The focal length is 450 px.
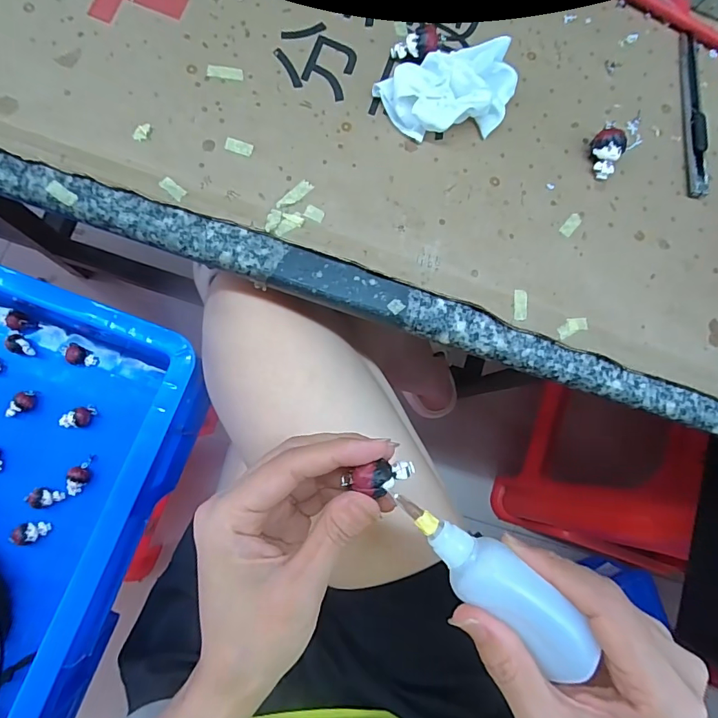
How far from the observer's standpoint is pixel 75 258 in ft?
2.745

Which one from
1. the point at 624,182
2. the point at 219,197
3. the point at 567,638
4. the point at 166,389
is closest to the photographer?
the point at 567,638

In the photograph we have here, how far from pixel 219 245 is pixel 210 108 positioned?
85 millimetres

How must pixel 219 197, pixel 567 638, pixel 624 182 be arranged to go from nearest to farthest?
pixel 567 638
pixel 219 197
pixel 624 182

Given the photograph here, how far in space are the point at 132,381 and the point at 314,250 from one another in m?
0.321

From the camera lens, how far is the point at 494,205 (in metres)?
0.284

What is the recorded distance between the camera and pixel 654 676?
171mm

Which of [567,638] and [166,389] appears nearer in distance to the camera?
[567,638]

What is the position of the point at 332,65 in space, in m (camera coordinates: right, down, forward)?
(-0.017, -0.187, 0.289)

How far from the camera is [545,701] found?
0.603 ft

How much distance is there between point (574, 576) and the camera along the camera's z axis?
0.617ft

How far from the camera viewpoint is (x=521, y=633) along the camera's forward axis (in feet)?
0.621

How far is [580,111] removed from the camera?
1.002 ft

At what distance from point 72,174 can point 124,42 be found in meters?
0.088

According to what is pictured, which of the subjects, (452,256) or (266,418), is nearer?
(452,256)

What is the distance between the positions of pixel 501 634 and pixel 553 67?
1.125 ft

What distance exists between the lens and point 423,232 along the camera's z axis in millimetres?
275

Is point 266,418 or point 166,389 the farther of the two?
point 166,389

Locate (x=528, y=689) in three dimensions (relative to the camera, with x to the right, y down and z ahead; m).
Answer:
(0.068, 0.133, 0.183)

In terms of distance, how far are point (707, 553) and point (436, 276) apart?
476mm

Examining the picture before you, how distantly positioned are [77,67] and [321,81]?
5.67 inches

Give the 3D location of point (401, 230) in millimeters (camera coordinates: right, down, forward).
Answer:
(25, -77, 273)

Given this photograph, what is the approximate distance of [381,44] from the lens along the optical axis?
295 mm
